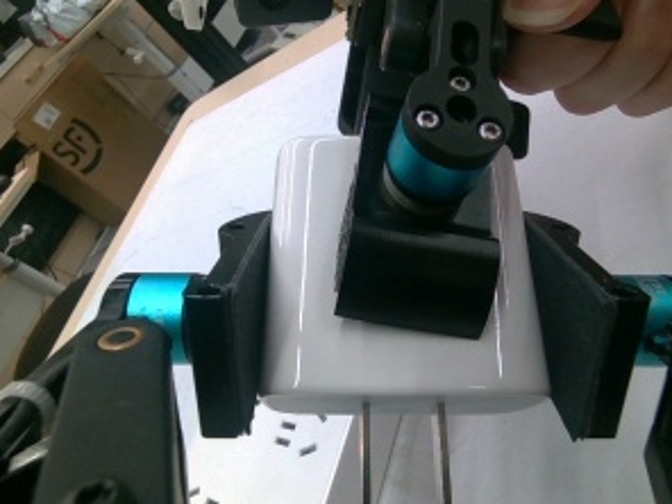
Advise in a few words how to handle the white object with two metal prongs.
Grip the body, avoid bending the prongs.
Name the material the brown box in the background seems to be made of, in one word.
Cardboard
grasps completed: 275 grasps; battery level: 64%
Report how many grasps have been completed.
275 grasps have been completed.
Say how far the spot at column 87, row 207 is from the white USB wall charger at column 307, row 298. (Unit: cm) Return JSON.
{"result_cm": 276}
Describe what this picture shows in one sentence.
Black gripper fingers with blue cylindrical parts hold a glossy white charger with two metal prongs above a white surface, with a hand at the top right and a cardboard box in the background.
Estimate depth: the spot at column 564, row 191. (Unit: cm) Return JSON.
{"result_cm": 22}
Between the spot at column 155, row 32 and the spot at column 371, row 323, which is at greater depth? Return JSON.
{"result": "spot at column 155, row 32"}
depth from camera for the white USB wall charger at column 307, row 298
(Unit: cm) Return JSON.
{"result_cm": 8}
